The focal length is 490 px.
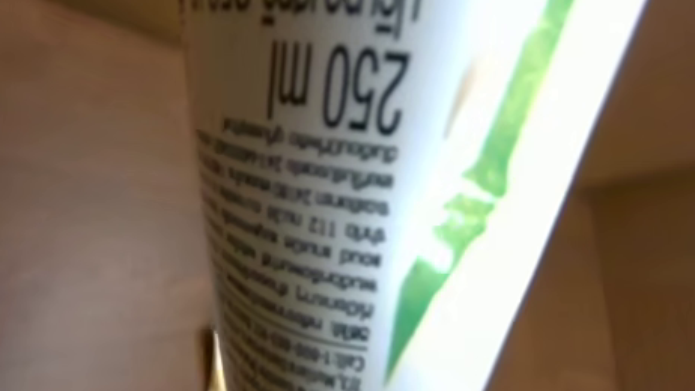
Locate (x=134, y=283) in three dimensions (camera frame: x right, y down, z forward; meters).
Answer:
(-0.204, 0.084, 0.454)

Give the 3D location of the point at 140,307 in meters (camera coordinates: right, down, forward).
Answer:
(-0.198, 0.107, 0.452)

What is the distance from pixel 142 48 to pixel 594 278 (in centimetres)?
102.3

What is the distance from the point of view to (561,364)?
0.931m

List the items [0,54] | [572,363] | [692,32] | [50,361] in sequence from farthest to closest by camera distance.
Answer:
[572,363] > [692,32] > [0,54] > [50,361]

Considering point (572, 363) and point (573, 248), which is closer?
point (572, 363)

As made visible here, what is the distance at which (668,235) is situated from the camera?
3.380ft

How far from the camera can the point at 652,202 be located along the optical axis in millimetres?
1050

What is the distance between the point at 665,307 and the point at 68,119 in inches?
44.36

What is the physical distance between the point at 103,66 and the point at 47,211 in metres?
0.158

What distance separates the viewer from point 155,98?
512mm

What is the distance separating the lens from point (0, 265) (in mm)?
386

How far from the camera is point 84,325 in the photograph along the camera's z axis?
0.417 metres

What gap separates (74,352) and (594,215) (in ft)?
3.550

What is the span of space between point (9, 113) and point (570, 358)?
3.242 feet

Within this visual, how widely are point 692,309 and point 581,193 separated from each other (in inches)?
12.17

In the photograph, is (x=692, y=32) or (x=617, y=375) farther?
(x=617, y=375)

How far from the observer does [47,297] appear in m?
0.403

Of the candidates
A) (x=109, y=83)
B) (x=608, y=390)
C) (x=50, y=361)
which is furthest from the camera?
(x=608, y=390)

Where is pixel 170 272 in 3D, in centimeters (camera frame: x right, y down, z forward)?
(-17.8, 7.8, 48.0)

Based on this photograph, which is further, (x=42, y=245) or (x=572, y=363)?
(x=572, y=363)

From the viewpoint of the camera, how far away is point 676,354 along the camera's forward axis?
1.008 m

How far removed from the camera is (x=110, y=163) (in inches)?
18.31
